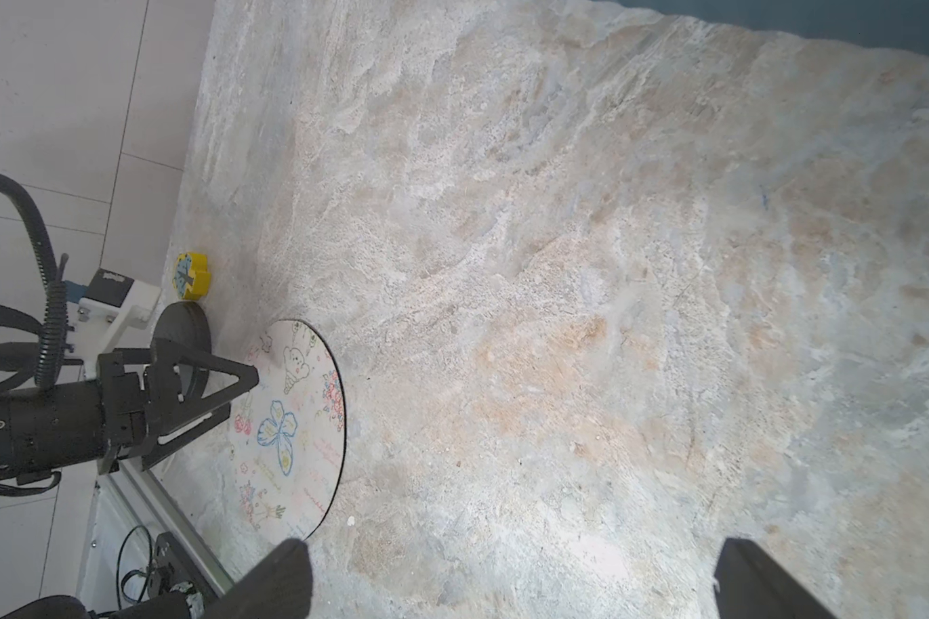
Q: sideways move needed to align with the cartoon coaster located at (290, 419)? (Unit: meters) A rough figure will do. Digits only. Use signs: + is right.
A: -0.20
Q: Would the hand remain short of the cartoon coaster located at (290, 419) following a 0.48 metres forward move along its axis?
A: no
